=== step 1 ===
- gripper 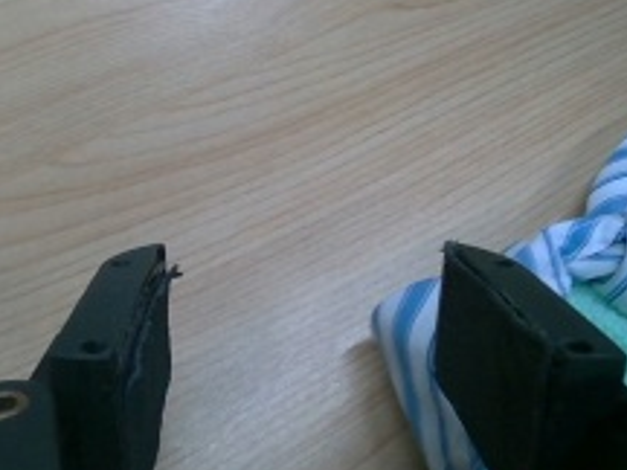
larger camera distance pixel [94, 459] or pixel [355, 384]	pixel [355, 384]
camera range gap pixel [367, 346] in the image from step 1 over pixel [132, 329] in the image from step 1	3in
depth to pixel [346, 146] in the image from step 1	7in
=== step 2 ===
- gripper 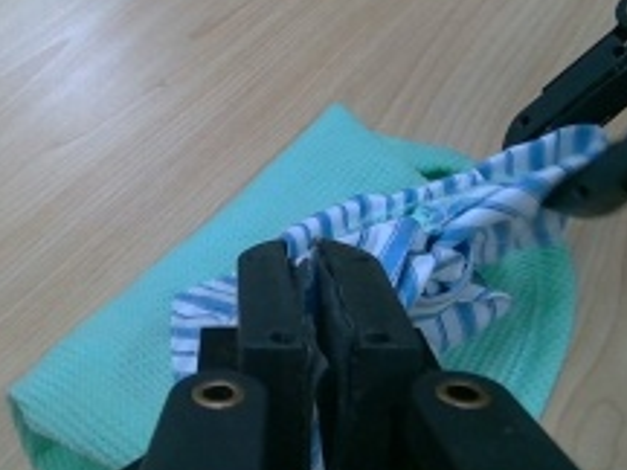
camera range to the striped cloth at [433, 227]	6in
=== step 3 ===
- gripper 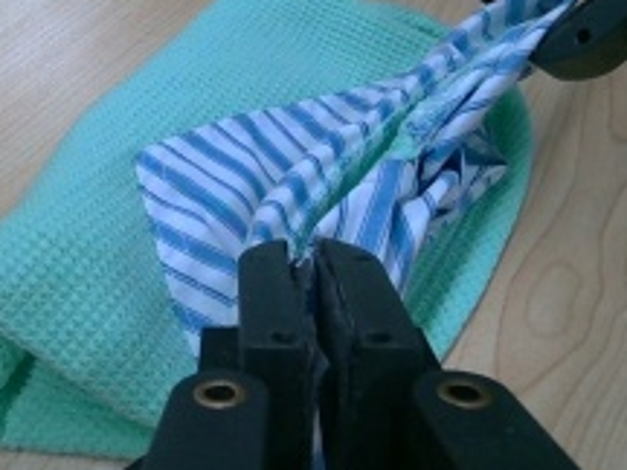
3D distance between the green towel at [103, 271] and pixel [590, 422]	5in
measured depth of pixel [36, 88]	8in
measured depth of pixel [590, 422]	6in
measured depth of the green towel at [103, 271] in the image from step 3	6in
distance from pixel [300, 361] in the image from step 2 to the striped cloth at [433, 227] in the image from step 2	4in
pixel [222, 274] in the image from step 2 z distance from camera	8in
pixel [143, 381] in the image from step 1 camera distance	3in
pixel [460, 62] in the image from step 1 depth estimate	8in
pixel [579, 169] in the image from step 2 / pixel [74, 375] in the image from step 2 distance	6in
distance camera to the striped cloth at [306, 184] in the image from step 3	6in
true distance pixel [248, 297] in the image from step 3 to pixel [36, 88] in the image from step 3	6in
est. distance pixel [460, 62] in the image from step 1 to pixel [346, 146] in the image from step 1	2in
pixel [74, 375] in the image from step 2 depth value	7in
